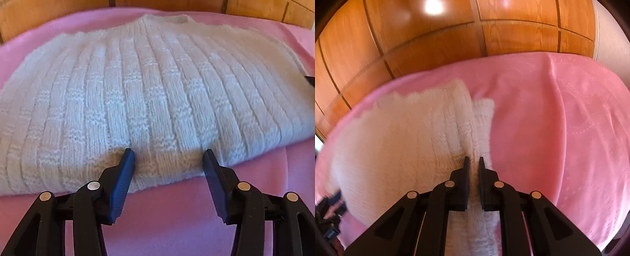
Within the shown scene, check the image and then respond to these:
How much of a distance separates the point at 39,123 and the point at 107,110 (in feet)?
0.226

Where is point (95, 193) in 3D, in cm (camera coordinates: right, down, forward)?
(-3.1, 3.3, 7.6)

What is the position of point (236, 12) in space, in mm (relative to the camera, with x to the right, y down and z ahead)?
(303, -442, 489)

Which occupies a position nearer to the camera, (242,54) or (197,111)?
(197,111)

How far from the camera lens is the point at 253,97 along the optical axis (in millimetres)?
147

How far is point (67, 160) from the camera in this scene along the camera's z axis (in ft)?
0.383

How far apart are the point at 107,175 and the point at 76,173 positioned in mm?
41

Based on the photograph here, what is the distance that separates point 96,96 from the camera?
14.8cm

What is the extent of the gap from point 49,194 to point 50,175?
1.94 inches

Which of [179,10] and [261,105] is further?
[179,10]

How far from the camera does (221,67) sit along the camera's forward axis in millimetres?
168

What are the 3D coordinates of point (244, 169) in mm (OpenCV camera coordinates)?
(81, 41, 141)

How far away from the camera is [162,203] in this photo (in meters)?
0.130

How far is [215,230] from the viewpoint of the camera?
0.114 metres

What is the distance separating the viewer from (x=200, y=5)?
457mm

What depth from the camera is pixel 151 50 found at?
0.609 ft

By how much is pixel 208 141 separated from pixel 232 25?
40.8cm

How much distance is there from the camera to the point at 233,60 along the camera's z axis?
17.8 centimetres

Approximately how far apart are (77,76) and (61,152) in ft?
0.284

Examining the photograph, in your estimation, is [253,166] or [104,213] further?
[253,166]

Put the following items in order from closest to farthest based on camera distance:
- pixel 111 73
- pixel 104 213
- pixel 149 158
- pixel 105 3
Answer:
pixel 104 213
pixel 149 158
pixel 111 73
pixel 105 3

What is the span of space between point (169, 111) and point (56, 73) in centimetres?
14.0

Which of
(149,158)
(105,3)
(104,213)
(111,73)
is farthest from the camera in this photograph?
(105,3)
